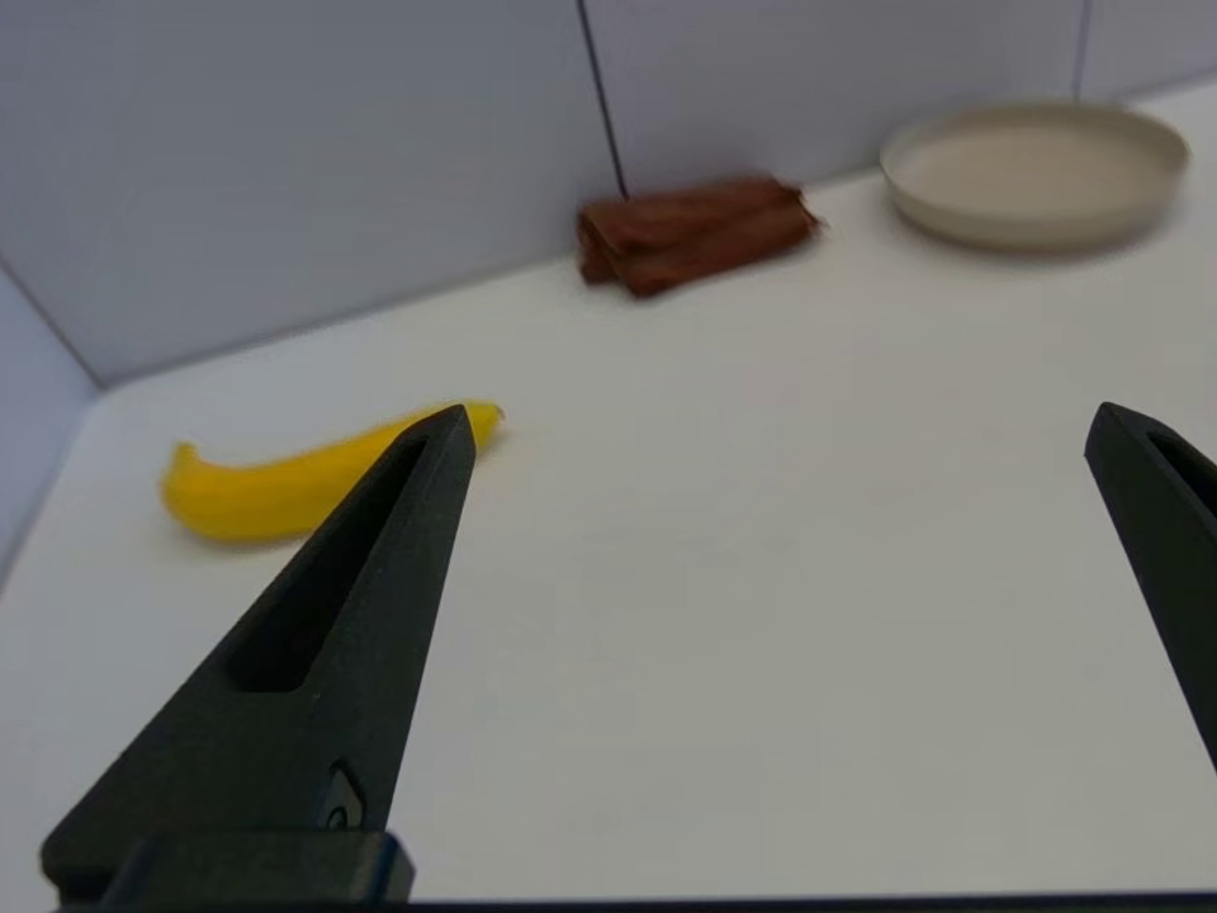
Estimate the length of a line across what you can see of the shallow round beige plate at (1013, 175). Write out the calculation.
True span ≈ 20.3 cm
Opposite edges: (886, 176), (1179, 176)
Span in pixels = 1179 - 886 = 293 px
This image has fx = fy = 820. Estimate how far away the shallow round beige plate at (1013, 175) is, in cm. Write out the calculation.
Depth = focal length × true span / span in pixels = 820 × 20.3 / 293 = 56.8 cm
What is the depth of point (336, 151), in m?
0.55
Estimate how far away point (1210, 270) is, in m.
0.50
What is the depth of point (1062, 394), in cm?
42.8
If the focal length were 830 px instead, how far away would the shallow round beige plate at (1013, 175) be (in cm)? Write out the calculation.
Depth = focal length × true span / span in pixels = 830 × 20.3 / 293 = 57.5 cm
